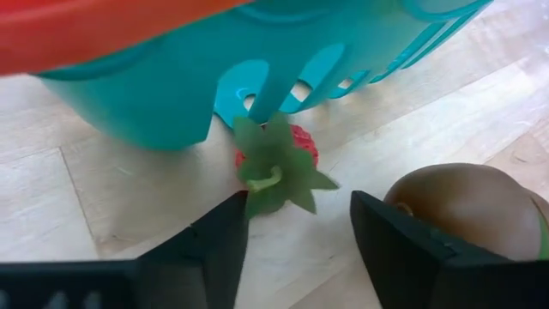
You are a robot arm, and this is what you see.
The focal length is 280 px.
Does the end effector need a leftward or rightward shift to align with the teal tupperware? left
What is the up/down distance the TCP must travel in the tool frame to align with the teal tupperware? up 4.7 centimeters
